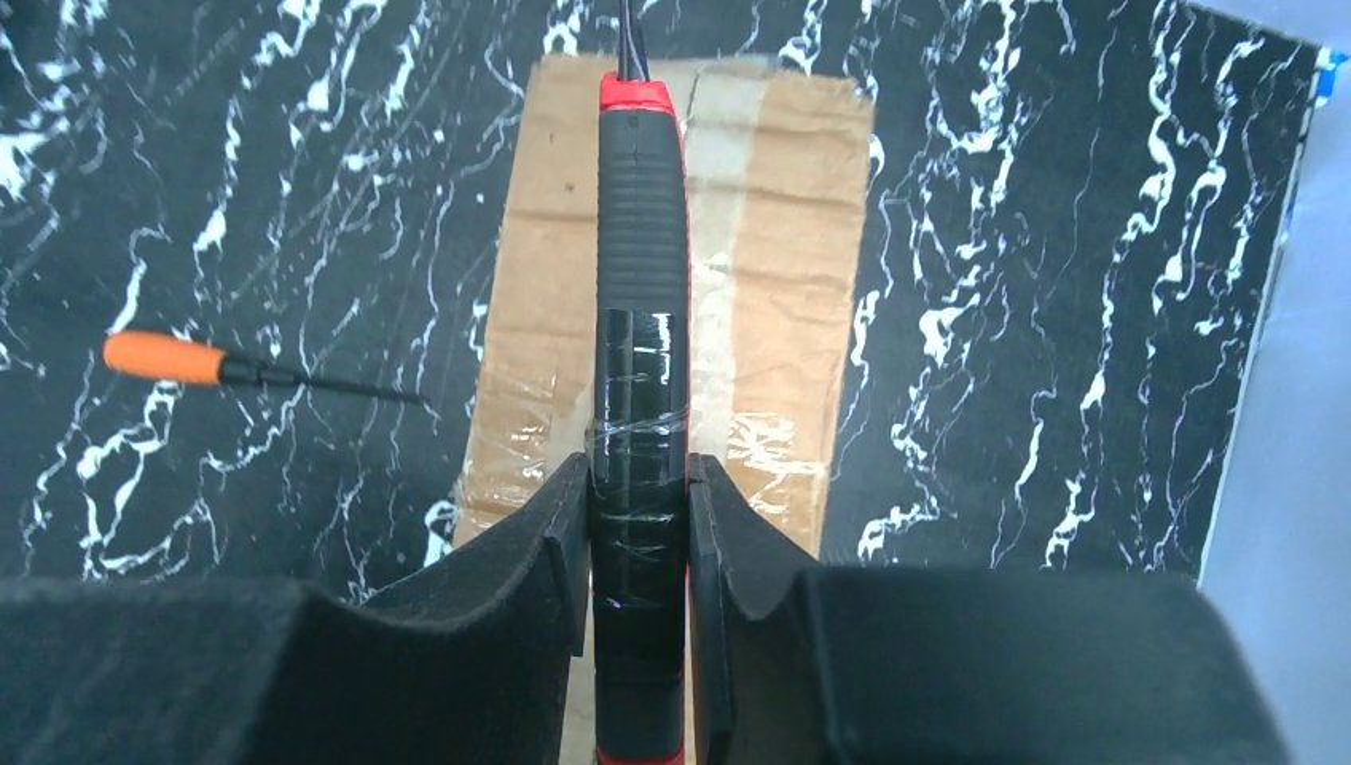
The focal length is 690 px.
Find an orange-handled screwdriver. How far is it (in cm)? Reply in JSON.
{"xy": [166, 359], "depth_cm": 41.9}
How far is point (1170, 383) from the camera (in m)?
0.497
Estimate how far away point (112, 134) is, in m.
0.431
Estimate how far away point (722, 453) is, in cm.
24.1
